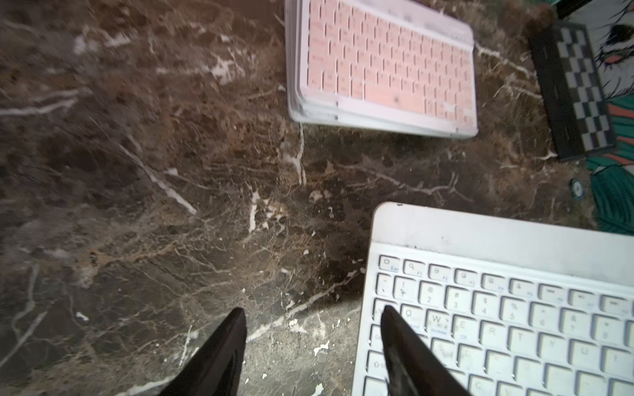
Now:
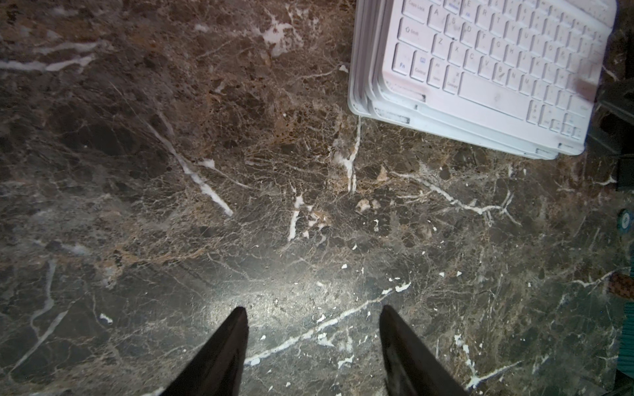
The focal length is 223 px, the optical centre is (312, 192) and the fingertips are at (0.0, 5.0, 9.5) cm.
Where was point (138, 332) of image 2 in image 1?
[112, 329]
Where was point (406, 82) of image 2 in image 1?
[320, 94]
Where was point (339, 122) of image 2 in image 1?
[283, 129]
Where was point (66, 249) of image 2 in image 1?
[48, 254]
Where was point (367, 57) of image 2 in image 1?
[294, 77]
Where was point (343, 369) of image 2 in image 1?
[320, 356]
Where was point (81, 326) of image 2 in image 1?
[58, 325]
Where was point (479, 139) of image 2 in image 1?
[405, 129]
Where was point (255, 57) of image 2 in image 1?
[206, 87]
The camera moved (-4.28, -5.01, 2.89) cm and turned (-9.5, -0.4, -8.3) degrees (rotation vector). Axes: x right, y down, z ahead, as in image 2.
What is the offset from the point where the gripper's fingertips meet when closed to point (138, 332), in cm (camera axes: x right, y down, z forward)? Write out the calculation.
Same point in image 1: (112, 329)
Lens distortion: small
Corrected for the turn = (112, 329) rotated by (9.5, 0.4, 8.3) degrees = (115, 255)
Shift in y = 255 - 332 = -77 px
Pixels from centre = 255 - 192 = 63 px
Depth = (focal length × move down - pixels from centre × move ahead) / shift = (223 × (-5.01) - 63 × 2.89) / (-77) = (-1117.23 - 182.07) / (-77) = -1299.3 / (-77) = 16.9 cm
Right of the camera ≈ -13.2 cm
Down from the camera ≈ 10.0 cm
Offset = (right, down, depth) - fingertips = (-13.2, 10.0, 16.9) - (0.0, 5.0, 9.5) = (-13.2, 5.0, 7.4) cm
Would closing now pinch that exact spot? no
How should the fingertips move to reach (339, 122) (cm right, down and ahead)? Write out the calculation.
Same point in image 1: (283, 129)
Lens distortion: small
Corrected for the turn = (283, 129) rotated by (9.5, 0.4, 8.3) degrees = (296, 83)
Shift in x = 296 - 339 = -43 px
Pixels from centre = 296 - 312 = -16 px
Depth = (focal length × move right - pixels from centre × move ahead) / shift = (223 × (-4.28) - (-16) × 2.89) / (-43) = (-954.44 - (-46.24)) / (-43) = -908.2 / (-43) = 21.1 cm
Right of the camera ≈ 2.6 cm
Down from the camera ≈ -6.2 cm
Offset = (right, down, depth) - fingertips = (2.6, -6.2, 21.1) - (0.0, 5.0, 9.5) = (2.6, -11.2, 11.6) cm
Would closing now pinch that exact spot? no
